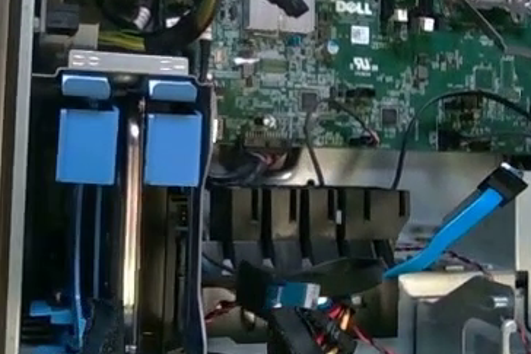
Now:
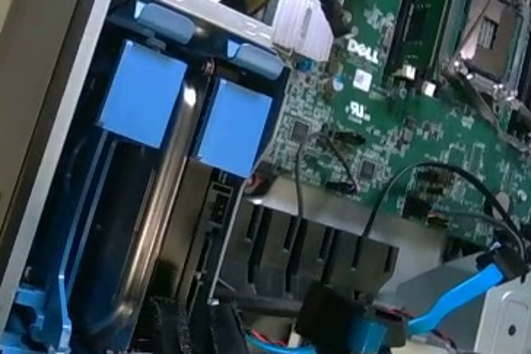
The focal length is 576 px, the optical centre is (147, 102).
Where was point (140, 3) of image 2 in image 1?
[65, 76]
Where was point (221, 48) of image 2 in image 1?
[145, 88]
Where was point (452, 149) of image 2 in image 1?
[478, 70]
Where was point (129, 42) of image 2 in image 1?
[63, 111]
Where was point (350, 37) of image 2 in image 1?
out of view
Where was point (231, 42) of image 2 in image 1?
[151, 82]
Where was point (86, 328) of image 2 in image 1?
hidden
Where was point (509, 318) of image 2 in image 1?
out of view
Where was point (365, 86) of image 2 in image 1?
[364, 39]
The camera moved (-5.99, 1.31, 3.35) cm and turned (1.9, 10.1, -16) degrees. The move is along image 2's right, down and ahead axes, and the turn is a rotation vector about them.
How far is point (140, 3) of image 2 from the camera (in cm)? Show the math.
In image 1: (65, 76)
Lens distortion: small
Without the rotation = (65, 76) rotated by (-1.9, -10.1, 16) degrees = (-33, 57)
Disparity in x = -33 - 140 = -173 px
Pixels from centre = -33 - 147 = -180 px
Depth = (focal length * move right - pixels from centre * move ahead) / disparity = (576 * (-5.99) - (-180) * 3.35) / (-173) = (-3450.24 - (-603)) / (-173) = -2847.24 / (-173) = 16.5 cm
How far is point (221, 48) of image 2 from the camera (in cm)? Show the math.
In image 1: (145, 88)
Lens distortion: small
Without the rotation = (145, 88) rotated by (-1.9, -10.1, 16) degrees = (45, 93)
Disparity in x = 45 - 221 = -176 px
Pixels from centre = 45 - 147 = -102 px
Depth = (focal length * move right - pixels from centre * move ahead) / disparity = (576 * (-5.99) - (-102) * 3.35) / (-176) = (-3450.24 - (-341.7)) / (-176) = -3108.54 / (-176) = 17.7 cm
